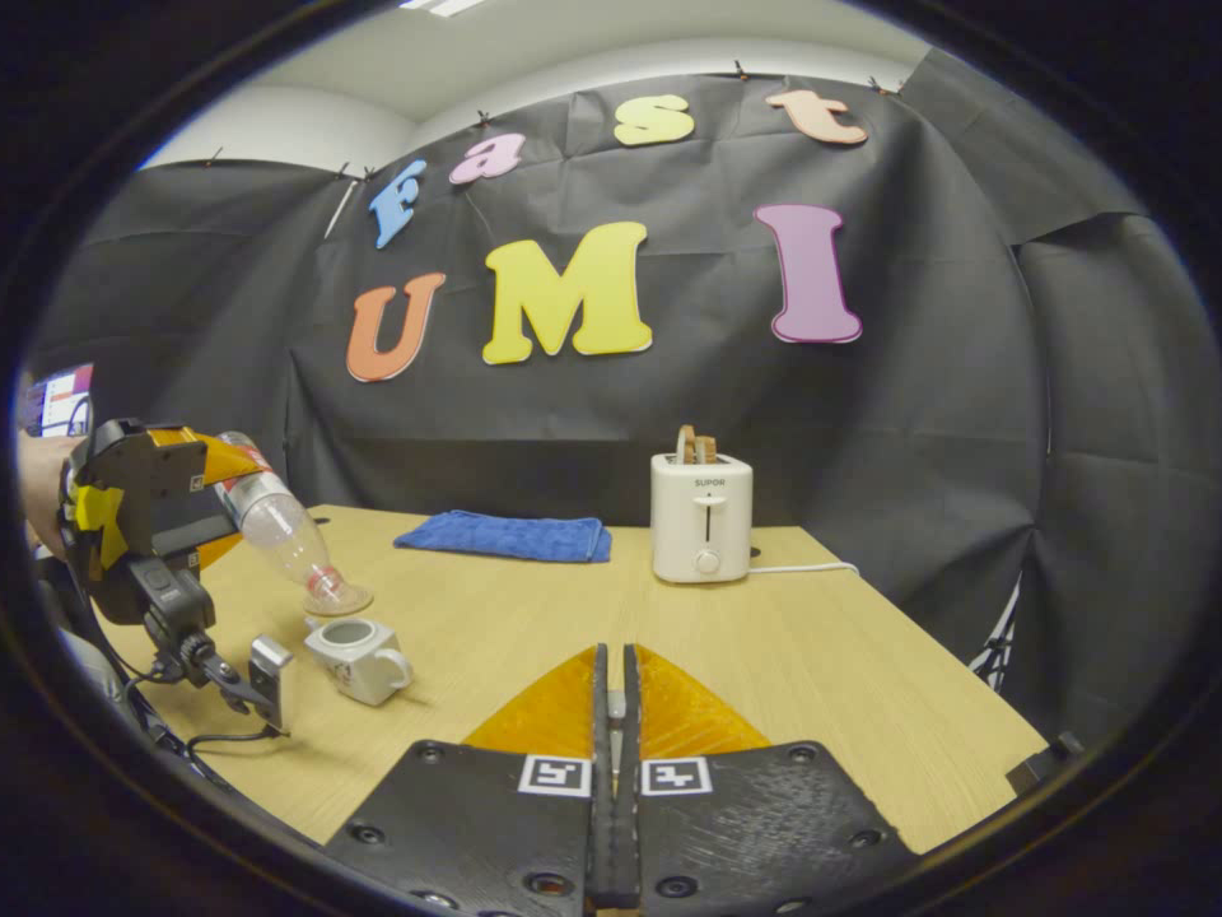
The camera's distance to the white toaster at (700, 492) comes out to 46.8 centimeters.
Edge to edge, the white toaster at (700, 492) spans 12.3 centimeters.
